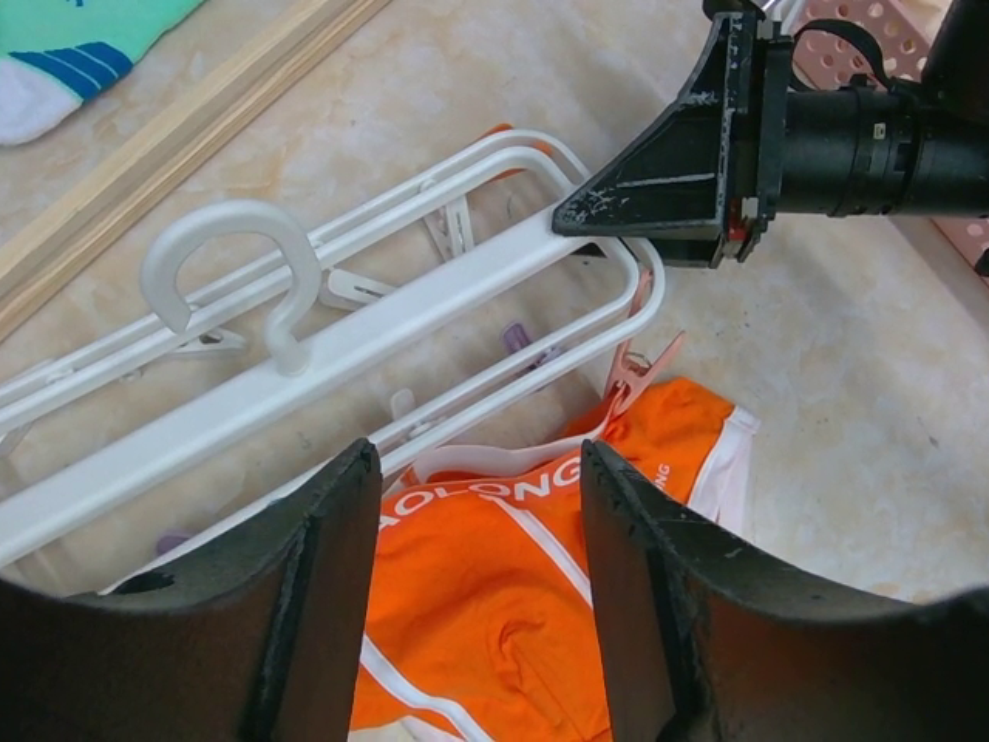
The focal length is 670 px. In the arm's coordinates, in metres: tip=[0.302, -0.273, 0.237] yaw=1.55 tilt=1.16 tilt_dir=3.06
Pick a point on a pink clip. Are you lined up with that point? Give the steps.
Pink clip: at (634, 371)
Where the gripper would land if it went straight down: (429, 517)
Gap right in the image: about 0.116 m
Gap up in the image: about 0.082 m
Image right, in the arm's axes = (cos(yaw), sin(yaw)) = (cos(1.55), sin(1.55)) = (0.021, 1.000)
Image up, in the arm's axes = (-sin(yaw), cos(yaw)) = (-1.000, 0.021)
Move = gap right * image right + gap up * image up = 0.116 * (0.021, 1.000) + 0.082 * (-1.000, 0.021) = (-0.080, 0.118) m
Goal = tip + move = (0.302, -0.273) + (-0.080, 0.118) = (0.222, -0.155) m
Length of the move = sqrt((-0.080)^2 + 0.118^2) = 0.143 m
Lined up (within 0.02 m)? 0.143 >= 0.02, so no
